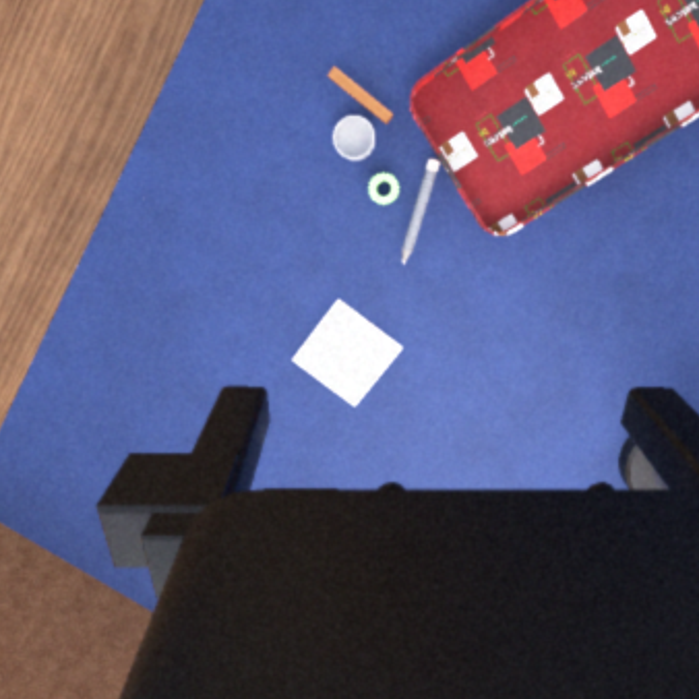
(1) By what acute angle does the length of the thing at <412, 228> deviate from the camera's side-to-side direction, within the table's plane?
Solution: 75°
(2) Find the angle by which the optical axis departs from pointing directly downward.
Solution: 18°
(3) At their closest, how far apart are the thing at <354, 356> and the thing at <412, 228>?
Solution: 63 mm
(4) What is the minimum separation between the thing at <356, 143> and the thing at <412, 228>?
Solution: 49 mm
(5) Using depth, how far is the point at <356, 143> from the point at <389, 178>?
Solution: 46 mm
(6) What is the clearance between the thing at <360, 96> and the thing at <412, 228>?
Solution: 47 mm
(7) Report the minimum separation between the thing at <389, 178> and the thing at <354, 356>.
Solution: 95 mm
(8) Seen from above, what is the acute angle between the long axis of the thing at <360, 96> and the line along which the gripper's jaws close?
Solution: 37°
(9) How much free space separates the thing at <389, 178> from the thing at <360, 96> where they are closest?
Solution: 41 mm
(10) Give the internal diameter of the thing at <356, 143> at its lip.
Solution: 32 mm
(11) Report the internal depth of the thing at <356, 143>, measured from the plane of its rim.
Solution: 13 mm
